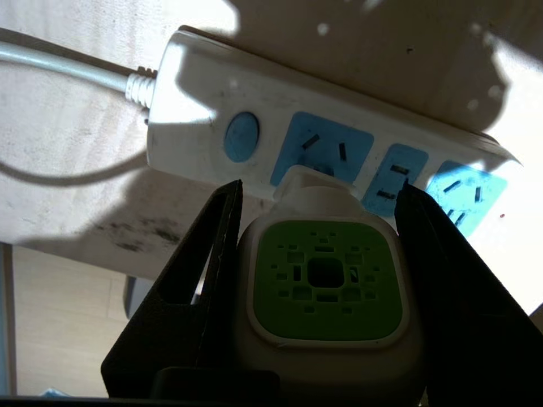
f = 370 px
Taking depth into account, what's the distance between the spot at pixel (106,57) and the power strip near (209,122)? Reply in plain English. distance from the spot at pixel (106,57) to the power strip near (209,122) is roughly 5.5cm
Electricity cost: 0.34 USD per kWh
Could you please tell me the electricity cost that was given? 0.34 USD per kWh
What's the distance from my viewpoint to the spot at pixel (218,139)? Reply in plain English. Measured from the camera, the spot at pixel (218,139) is 16.1cm away.
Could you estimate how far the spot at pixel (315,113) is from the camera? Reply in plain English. The camera depth at the spot at pixel (315,113) is 15.6cm.
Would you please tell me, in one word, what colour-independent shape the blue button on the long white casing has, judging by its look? Round
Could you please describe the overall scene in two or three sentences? A white power strip with blue socket panels and a round blue button lies on a pale, slightly stained surface, with its cable leading off to the left. In the foreground, two black gripper fingers are on either side of a rounded white object with a green face that has rectangular cutouts. Strong light casts dark shadows across the surface, and a light wood-like floor is visible at the lower left.
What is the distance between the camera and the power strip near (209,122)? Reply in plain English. The distance from the camera to the power strip near (209,122) is 15.8cm.
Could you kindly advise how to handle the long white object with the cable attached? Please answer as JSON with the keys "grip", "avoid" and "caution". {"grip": "hold the outer casing by its long sides", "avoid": "pulling on the cable or putting anything metal into the openings", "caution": "treat it as live unless it is known to be unplugged, and keep it dry"}
